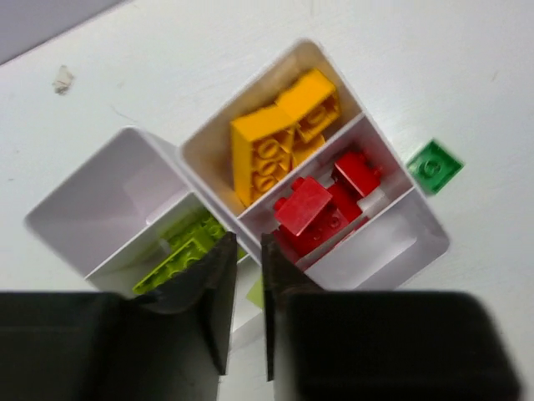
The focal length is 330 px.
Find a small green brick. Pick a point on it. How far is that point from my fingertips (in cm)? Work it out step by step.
Where the fingertips would meet: pixel (248, 240), depth ≈ 14.9 cm
Small green brick: pixel (432, 166), depth ≈ 26.4 cm
Ahead = object depth − fingertip depth = 26.4 − 14.9 = 11.5 cm
Right of the fingertips ≈ 14.5 cm
Down from the fingertips ≈ -4.7 cm
Total distance = √(ahead² + right² + down²) = √(11.5² + 14.5² + (-4.7)²) = 19.1 cm
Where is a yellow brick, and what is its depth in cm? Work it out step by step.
Position in the image: (310, 102)
Edge pixels: (292, 120), (334, 85)
Apparent size = √((334 − 292)² + (120 − 85)²) = 55 px
True size ≈ 3.1 cm
Depth = focal length × true size / apparent size = 330 × 3.1 / 55 = 18.6 cm
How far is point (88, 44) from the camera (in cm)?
34.6
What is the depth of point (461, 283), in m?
0.27
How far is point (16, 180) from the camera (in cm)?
35.9
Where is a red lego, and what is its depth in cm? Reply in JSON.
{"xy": [351, 170], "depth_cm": 22.5}
